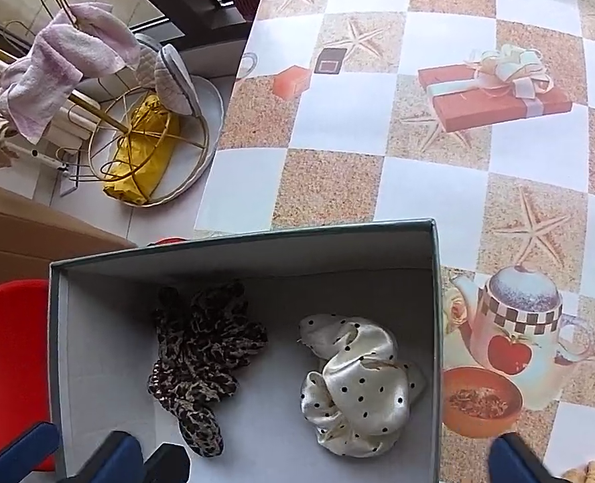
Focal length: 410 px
Q1. In this picture, how far from the camera is the point at (546, 443)?
A1. 18.5 cm

Q2. How far off is the point at (336, 250) from whoever took this picture?
A2. 18.5 cm

Q3. At what distance from the camera does the point at (246, 163) appear?
A3. 29.0 cm

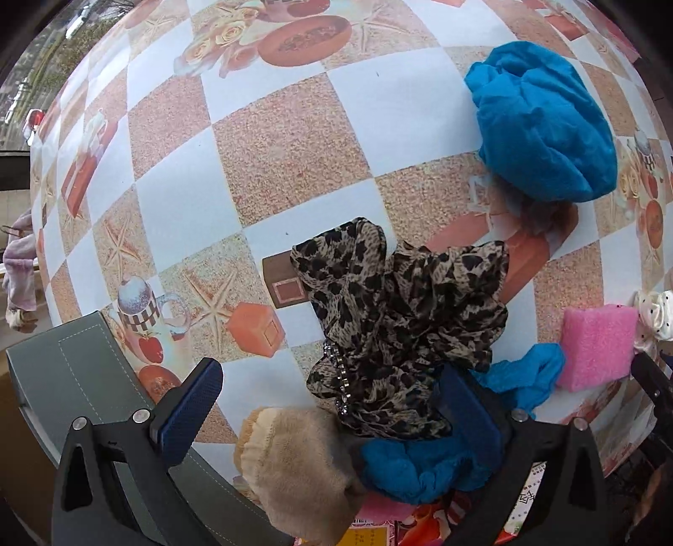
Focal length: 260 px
Q4. In this picture, how far from the camera is the point at (444, 269)?
A4. 7.5 cm

Q5. How far off is the point at (263, 229) from whoever took this picture?
A5. 11.6 cm

Q6. At what distance from the camera does the point at (284, 491) appear?
A6. 9.1 cm

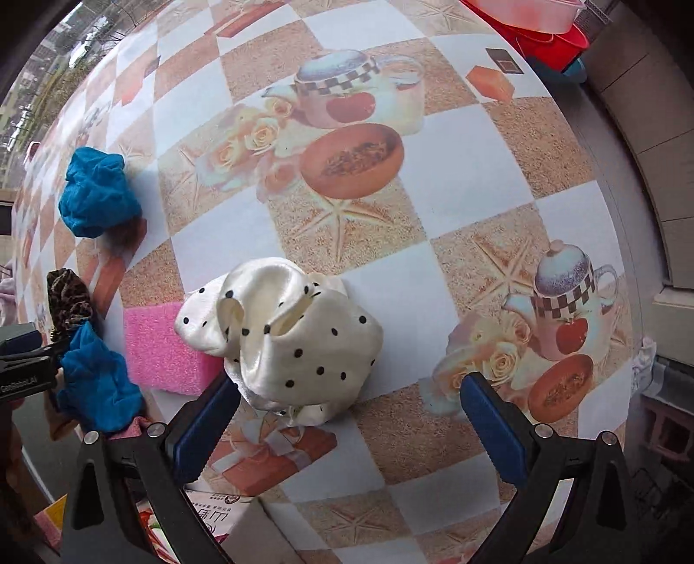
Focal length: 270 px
Q7. In this picture, how far from the camera is the point at (567, 230)?
A7. 10.8 cm

Q8. How far off is the point at (337, 515) from whoever took this picture?
A8. 13.5 cm

Q9. At what distance from the camera does the point at (386, 496) appear?
A9. 13.0 cm

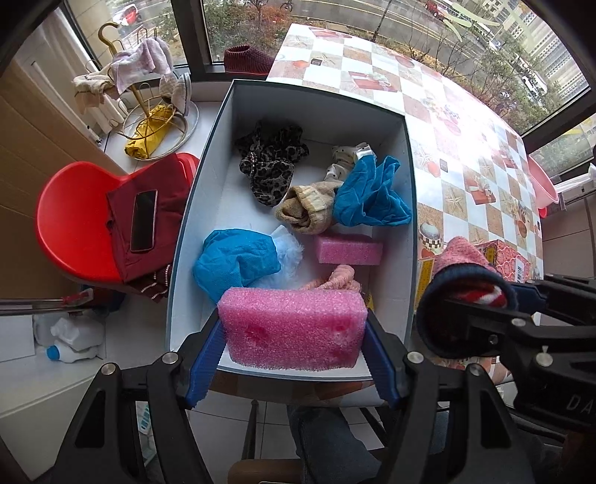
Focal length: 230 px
Q10. In this picture, how far from the camera is the point at (123, 213)?
A10. 47.6 cm

Q11. How far off is the point at (286, 149) from whoever took this picture?
A11. 25.9 cm

Q12. At what distance from the camera does the point at (281, 321) appear?
A12. 10.0 cm

